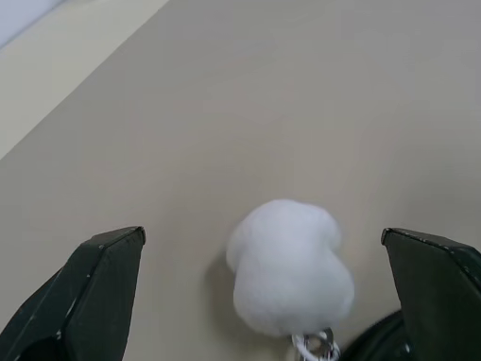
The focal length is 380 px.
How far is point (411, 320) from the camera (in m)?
0.09
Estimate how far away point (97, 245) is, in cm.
7.8
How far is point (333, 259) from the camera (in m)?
0.17
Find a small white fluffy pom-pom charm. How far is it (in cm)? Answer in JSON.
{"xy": [290, 280], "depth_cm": 15.7}
